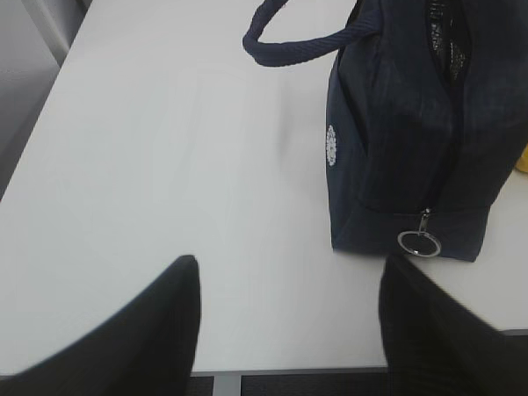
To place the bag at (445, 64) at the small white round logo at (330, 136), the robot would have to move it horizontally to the left in the image.
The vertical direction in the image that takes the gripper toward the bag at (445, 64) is up.
